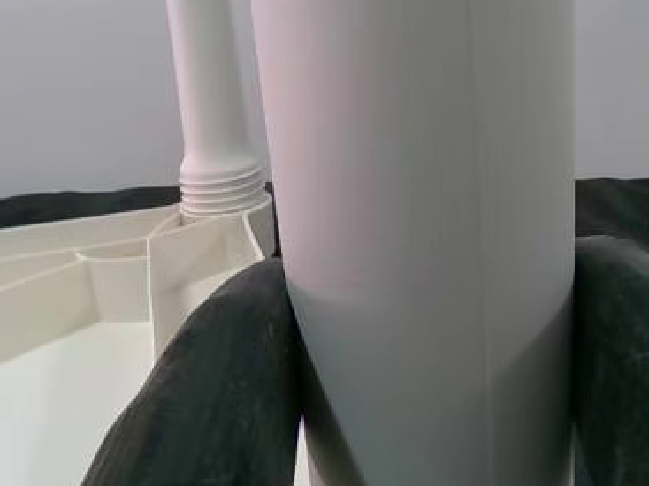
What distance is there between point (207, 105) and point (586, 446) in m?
0.280

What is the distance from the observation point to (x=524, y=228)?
0.073 metres

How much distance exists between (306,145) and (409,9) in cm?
1.8

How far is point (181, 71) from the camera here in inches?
13.07

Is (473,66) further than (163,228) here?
No

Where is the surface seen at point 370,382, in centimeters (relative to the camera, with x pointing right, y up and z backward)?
(0.5, -1.5, -7.8)

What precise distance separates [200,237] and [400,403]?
255 millimetres

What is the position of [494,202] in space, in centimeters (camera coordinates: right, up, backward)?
(1.7, 0.4, -7.1)

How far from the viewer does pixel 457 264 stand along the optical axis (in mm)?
71

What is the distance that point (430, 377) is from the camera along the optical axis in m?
0.075

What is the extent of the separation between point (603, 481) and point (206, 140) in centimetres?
28.3

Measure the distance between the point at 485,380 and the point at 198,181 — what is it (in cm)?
27.2

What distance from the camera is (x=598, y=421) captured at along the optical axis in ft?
0.247

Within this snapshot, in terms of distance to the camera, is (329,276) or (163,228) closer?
(329,276)

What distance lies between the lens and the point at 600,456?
75 mm

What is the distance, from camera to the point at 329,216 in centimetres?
7.6

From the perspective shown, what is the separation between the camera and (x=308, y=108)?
7.4 centimetres

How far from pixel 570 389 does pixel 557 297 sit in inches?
0.52

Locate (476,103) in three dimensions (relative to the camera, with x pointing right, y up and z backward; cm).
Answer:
(1.5, 1.4, -6.8)

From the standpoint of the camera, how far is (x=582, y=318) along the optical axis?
80 mm

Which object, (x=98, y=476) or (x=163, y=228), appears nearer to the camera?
(x=98, y=476)
